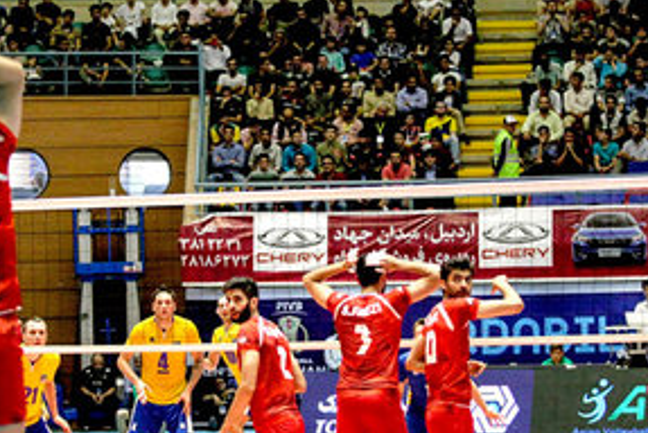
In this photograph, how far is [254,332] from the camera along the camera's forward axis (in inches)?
454

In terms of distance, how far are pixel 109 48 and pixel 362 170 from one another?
5676mm

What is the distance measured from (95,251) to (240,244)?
2.83 m

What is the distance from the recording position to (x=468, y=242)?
23237 mm

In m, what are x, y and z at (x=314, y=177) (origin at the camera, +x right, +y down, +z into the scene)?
(-0.14, -0.61, 26.34)

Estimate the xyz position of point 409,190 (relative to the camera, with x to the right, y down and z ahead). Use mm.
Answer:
(677, -205, 13645)

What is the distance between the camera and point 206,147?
27.4 meters

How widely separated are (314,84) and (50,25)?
4901 millimetres

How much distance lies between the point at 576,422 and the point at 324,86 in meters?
8.92

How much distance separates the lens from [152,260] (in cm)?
2588

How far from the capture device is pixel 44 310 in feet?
82.6

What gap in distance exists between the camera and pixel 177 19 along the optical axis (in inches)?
1205

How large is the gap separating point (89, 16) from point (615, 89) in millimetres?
10635

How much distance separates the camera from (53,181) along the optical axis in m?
27.7

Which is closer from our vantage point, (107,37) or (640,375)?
(640,375)

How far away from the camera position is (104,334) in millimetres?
25243

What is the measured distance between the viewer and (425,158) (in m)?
26.5

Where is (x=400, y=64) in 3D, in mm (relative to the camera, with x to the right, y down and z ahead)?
(1290, -2573, 29126)

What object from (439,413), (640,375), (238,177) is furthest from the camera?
(238,177)

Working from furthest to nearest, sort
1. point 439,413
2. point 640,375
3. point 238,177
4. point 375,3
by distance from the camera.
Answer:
point 375,3, point 238,177, point 640,375, point 439,413

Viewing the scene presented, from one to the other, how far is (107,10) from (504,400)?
11834 mm

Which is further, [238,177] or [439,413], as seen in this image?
[238,177]

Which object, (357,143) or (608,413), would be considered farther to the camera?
(357,143)
